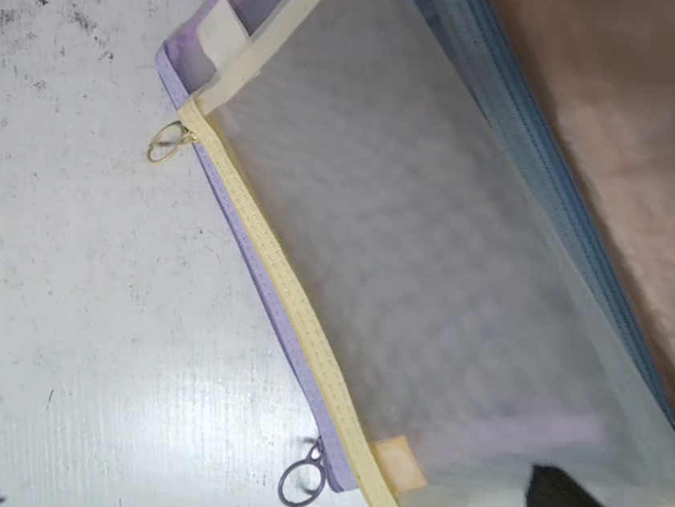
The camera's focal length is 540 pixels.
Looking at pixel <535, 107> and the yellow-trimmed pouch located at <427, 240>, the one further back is the yellow-trimmed pouch located at <427, 240>.
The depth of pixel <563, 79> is 19 centimeters.
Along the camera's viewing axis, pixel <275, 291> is 25 centimeters out.
